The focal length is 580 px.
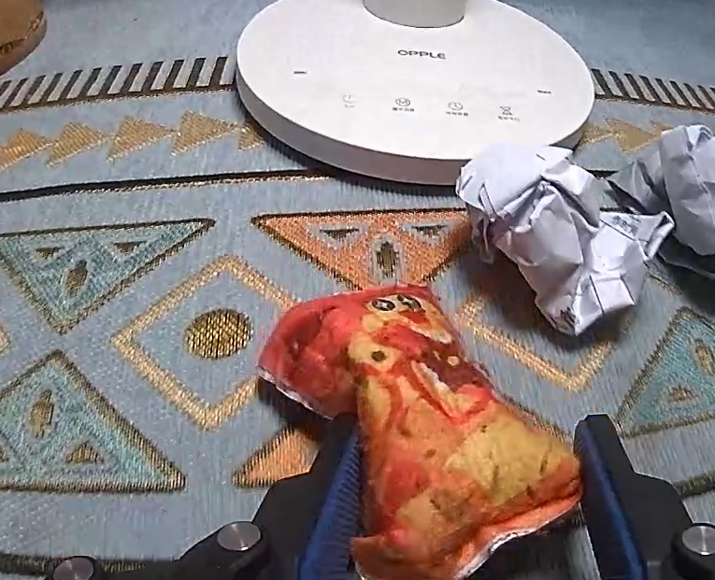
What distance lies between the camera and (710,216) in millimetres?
155

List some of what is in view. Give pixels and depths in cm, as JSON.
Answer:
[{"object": "orange-red snack bag", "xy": [423, 420], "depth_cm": 10.7}, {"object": "white desk lamp", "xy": [414, 79], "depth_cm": 21.7}]

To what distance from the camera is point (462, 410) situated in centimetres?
10.8

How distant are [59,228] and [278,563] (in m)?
0.152

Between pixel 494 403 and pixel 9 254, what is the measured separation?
167 mm

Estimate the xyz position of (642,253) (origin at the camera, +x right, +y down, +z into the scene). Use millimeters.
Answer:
(81, -11, 151)

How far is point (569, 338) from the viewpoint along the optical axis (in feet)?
0.544

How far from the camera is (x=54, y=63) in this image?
250 millimetres

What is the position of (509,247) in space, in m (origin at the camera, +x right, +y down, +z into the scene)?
(0.041, -0.012, 0.150)

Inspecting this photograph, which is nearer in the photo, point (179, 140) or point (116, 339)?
point (116, 339)

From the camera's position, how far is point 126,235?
0.182 metres

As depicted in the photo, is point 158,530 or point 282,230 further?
point 282,230

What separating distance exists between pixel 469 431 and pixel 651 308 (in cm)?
10.6

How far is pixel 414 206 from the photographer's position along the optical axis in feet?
0.646

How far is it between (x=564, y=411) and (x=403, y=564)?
75 mm

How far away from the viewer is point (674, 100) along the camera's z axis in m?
0.265

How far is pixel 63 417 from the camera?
141 mm
